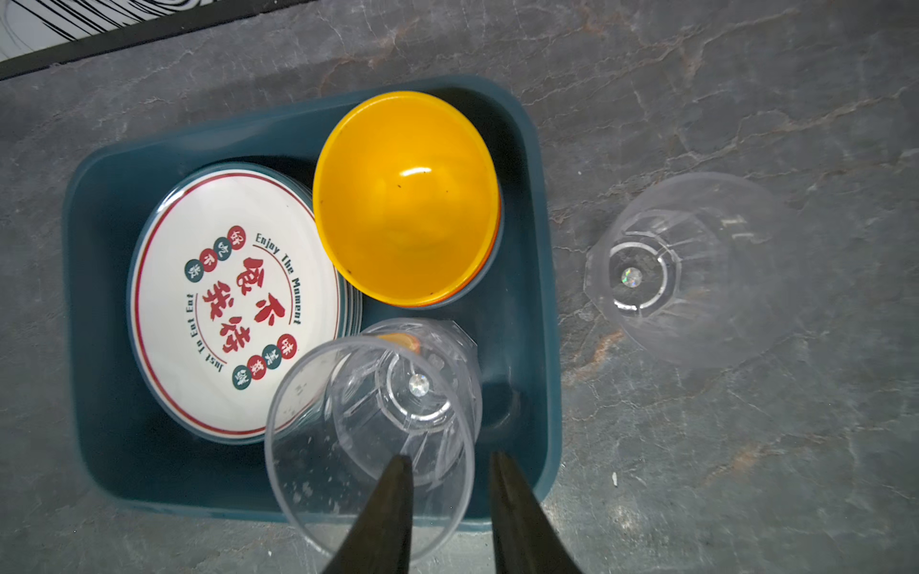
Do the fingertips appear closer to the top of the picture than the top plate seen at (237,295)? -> no
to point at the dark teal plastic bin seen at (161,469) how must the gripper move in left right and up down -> 22.7 cm to the left / 15.2 cm down
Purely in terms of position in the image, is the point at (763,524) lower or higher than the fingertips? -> lower
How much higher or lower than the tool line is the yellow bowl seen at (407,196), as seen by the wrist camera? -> 4.0 cm up
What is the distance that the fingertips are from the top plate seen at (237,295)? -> around 24.6 cm
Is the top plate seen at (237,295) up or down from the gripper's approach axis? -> down
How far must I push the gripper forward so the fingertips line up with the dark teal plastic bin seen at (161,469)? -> around 10.8 cm
